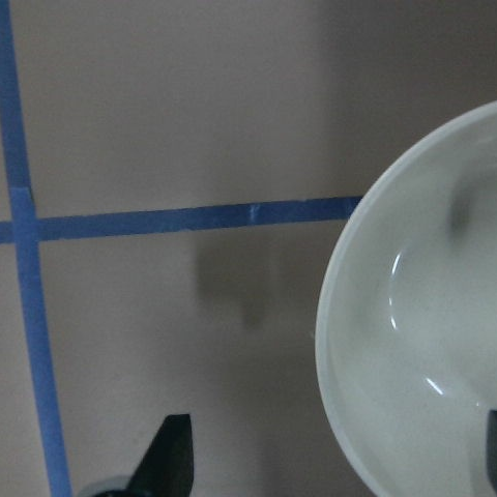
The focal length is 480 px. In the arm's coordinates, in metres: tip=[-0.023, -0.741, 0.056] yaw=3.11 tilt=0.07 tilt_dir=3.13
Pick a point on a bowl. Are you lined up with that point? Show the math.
Bowl: pixel (474, 297)
Spot straight below the gripper: (318, 362)
Gap right in the picture ≈ 0.068 m
Gap up in the picture ≈ 0.029 m
Picture right, in the arm's axes = (cos(yaw), sin(yaw)) = (cos(3.11), sin(3.11)) = (-1.000, 0.032)
Picture up, in the arm's axes = (-sin(yaw), cos(yaw)) = (-0.032, -1.000)
Move = gap right × picture right + gap up × picture up = 0.068 × (-1.000, 0.032) + 0.029 × (-0.032, -1.000) = (-0.069, -0.027) m
New position = tip + move = (-0.023, -0.741) + (-0.069, -0.027) = (-0.092, -0.768) m
Length of the move = √((-0.069)² + (-0.027)²) = 0.074 m
Lined up (within 0.02 m)? 0.074 ≥ 0.02, so no
